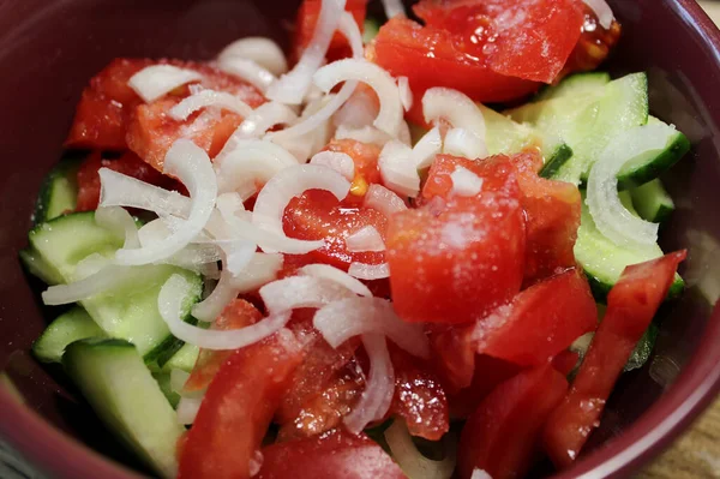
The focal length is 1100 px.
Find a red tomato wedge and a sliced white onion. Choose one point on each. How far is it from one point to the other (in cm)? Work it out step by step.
Red tomato wedge: pixel (609, 354), depth ≈ 22.7 cm
Sliced white onion: pixel (210, 335), depth ≈ 22.4 cm
Offset in the image plane ≈ 8.2 cm
Depth offset = 22.7 − 22.4 = 0.3 cm
Total distance = √(offset in the image plane² + depth offset²) = √(8.2² + 0.3²) = 8.2 cm
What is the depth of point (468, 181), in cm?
22.9
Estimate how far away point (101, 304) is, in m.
0.241
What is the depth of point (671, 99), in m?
0.261
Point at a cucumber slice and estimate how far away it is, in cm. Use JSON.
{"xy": [121, 300], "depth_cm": 24.3}
